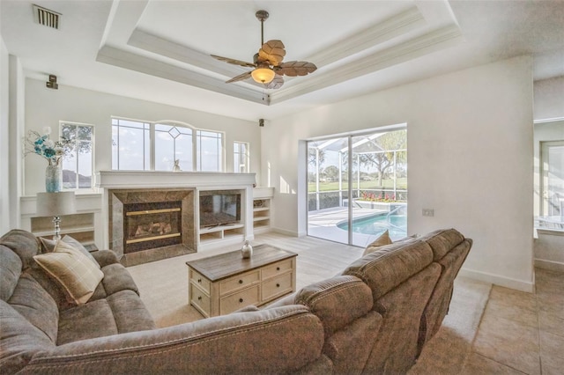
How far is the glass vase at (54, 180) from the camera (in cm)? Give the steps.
Edges: (53, 165), (53, 192)
Real size ~ 32.6 cm
Size in the image = 192 - 165 = 27 px
Focal length ~ 240 px
Distance = focal length * real size / size in the image = 240 * 32.6 / 27 = 289.8 cm
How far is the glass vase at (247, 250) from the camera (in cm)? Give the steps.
Edges: (246, 240), (247, 258)
Real size ~ 20.7 cm
Size in the image = sqrt((247 - 246)**2 + (258 - 240)**2) = 18 px
Distance = focal length * real size / size in the image = 240 * 20.7 / 18 = 276.0 cm
